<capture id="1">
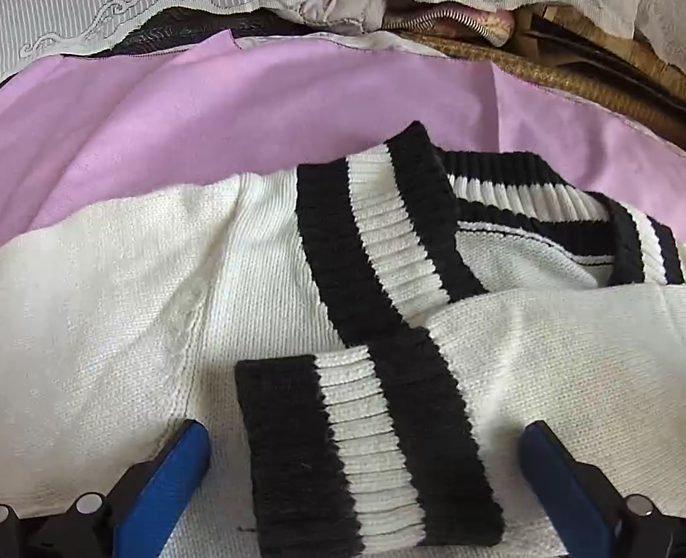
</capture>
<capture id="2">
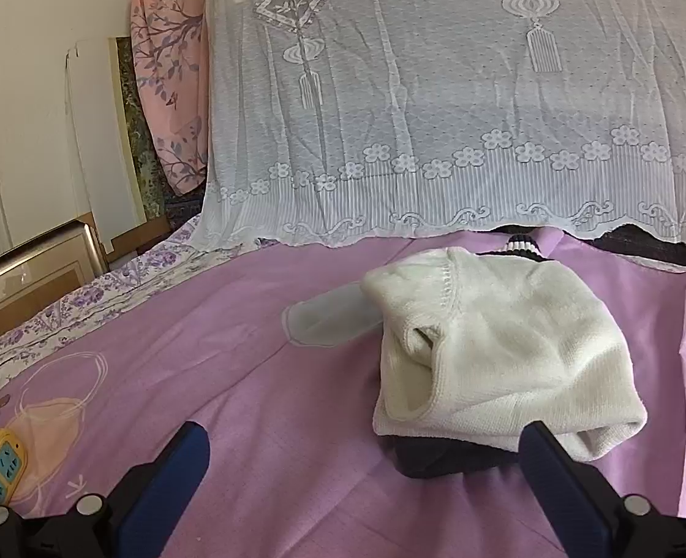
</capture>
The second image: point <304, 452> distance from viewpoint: 256mm
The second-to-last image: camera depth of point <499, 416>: 97mm
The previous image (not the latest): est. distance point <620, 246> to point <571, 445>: 117mm
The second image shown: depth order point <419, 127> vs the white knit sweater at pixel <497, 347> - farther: Point <419, 127>
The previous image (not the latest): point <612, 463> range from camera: 85mm
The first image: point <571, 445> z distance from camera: 90mm
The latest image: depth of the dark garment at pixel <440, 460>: 222mm
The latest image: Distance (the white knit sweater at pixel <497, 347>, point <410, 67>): 575mm
